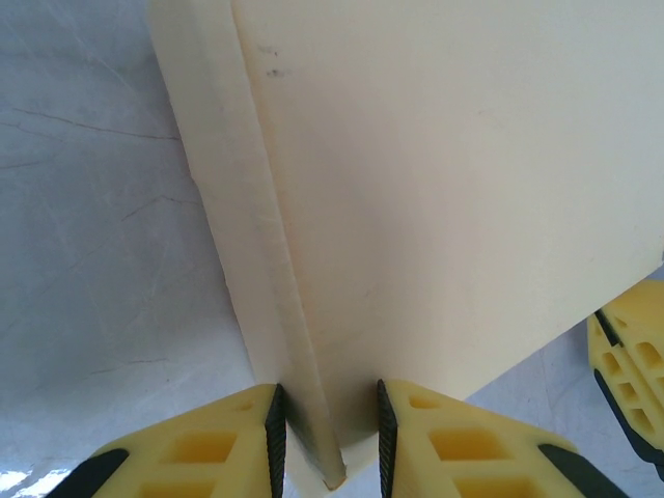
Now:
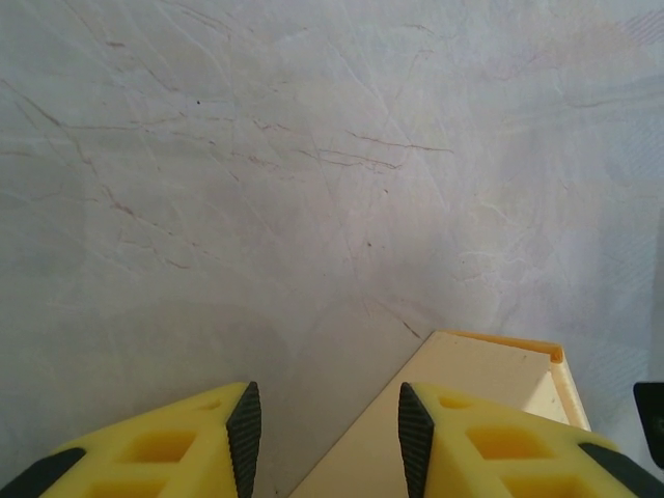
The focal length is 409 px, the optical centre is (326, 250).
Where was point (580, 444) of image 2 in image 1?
on the gripper
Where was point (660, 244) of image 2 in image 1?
out of view
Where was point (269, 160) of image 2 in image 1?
out of view
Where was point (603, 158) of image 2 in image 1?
out of view
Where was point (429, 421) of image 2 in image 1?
on the gripper
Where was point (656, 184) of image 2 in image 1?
out of view
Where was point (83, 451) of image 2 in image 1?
on the gripper
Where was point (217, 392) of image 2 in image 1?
on the gripper
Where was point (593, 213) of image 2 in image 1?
out of view
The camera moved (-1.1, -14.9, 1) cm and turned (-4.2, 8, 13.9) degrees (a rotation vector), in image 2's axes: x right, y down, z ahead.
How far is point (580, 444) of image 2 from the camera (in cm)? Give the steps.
Same point in image 1: it moves with the camera, so can't triangulate
Estimated depth ≈ 6.1 cm
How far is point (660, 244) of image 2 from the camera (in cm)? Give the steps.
Same point in image 1: out of view, so can't triangulate
Estimated depth ≈ 31.2 cm
